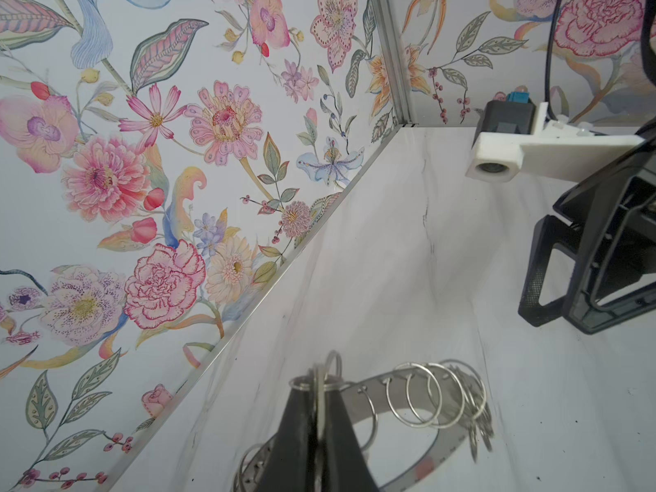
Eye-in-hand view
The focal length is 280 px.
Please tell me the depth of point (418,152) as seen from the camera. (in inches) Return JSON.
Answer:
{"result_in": 27.9}
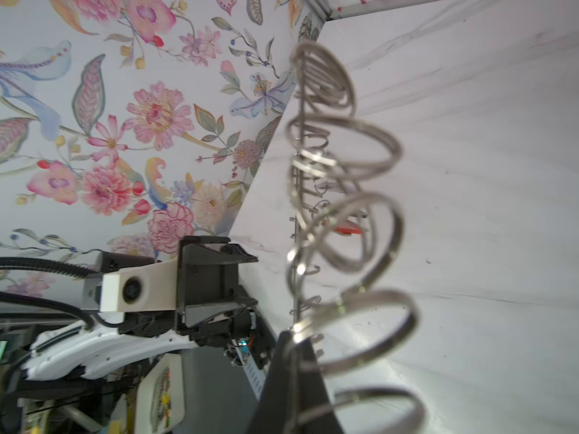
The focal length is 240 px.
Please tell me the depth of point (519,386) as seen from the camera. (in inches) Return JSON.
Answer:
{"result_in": 10.8}
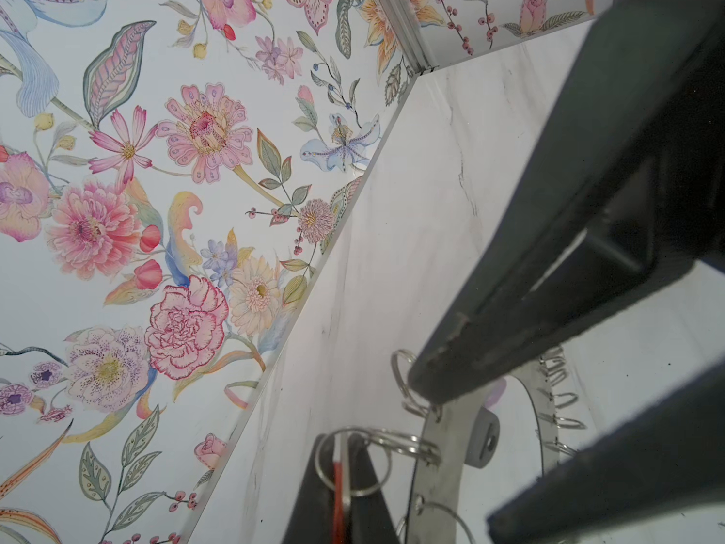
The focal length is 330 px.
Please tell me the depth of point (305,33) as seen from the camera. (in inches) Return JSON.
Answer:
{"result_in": 24.2}
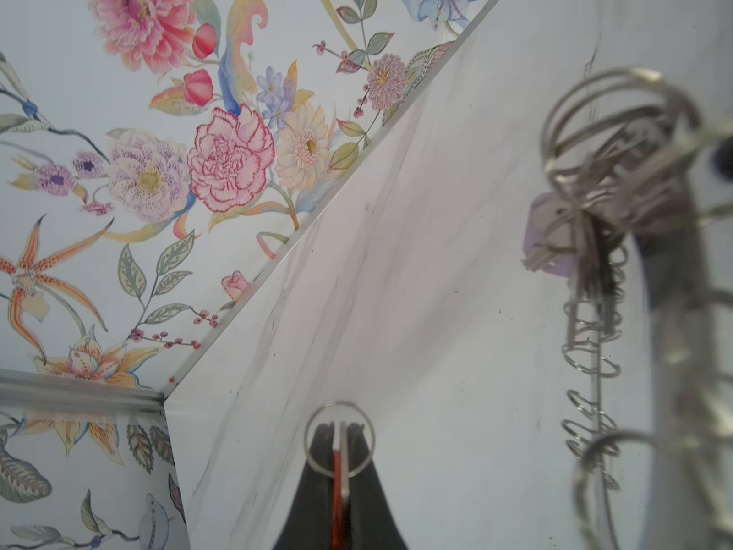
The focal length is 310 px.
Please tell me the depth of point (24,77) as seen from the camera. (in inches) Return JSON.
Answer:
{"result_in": 11.6}
